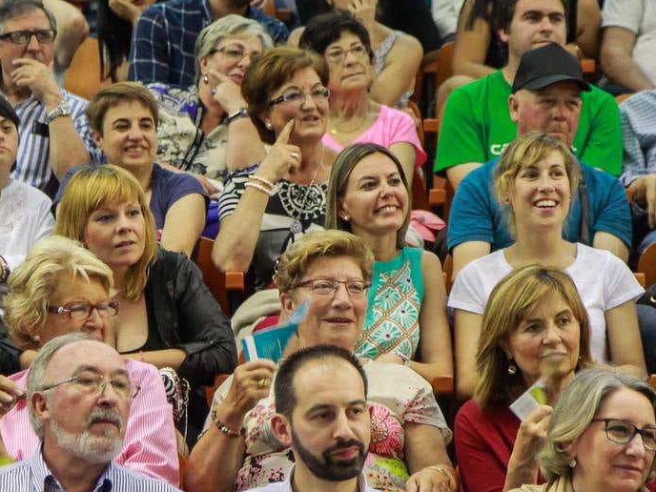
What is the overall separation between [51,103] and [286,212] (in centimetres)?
134

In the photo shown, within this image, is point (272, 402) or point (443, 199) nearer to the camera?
point (272, 402)

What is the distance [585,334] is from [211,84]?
3325 mm

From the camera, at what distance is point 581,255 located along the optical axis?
8.71m

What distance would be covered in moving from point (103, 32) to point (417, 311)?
456 centimetres

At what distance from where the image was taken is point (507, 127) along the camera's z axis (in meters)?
10.6

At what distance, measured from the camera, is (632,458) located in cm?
651

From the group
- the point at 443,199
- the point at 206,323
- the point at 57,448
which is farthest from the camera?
the point at 443,199

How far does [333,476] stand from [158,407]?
95 cm

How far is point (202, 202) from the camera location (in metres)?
9.56

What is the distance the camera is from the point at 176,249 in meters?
9.22

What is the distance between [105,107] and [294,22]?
3.52m

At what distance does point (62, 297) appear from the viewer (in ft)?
24.9

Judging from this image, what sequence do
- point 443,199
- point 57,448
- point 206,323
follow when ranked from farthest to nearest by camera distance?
1. point 443,199
2. point 206,323
3. point 57,448

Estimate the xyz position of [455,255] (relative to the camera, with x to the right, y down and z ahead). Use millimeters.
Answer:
(333, 24, 9253)

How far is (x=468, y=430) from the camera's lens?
24.4 feet

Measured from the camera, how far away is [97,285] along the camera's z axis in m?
7.66

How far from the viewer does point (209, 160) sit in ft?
34.8

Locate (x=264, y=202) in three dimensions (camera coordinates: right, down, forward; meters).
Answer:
(-0.17, -0.11, 9.23)

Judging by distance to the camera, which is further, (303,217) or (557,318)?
(303,217)

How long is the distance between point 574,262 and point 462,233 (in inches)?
29.1

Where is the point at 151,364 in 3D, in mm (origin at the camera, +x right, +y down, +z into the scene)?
(-388, 260, 7788)

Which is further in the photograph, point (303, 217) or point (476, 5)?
point (476, 5)
